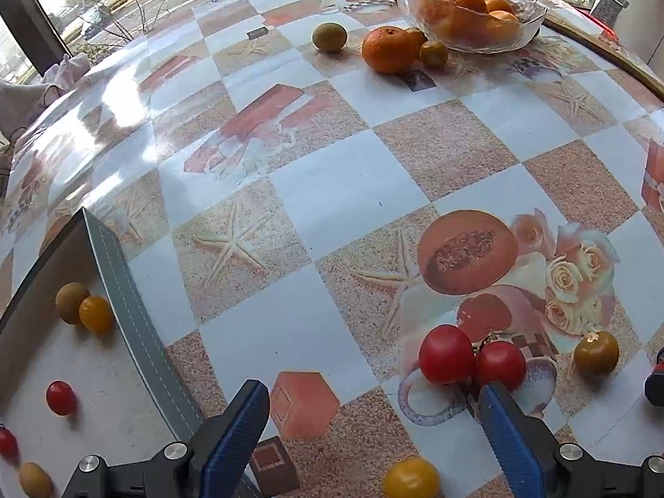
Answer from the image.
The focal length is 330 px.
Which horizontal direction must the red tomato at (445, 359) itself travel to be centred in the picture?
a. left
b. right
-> a
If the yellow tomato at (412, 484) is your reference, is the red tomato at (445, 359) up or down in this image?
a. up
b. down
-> a
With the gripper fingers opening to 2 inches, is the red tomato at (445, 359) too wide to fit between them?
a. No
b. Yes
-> a
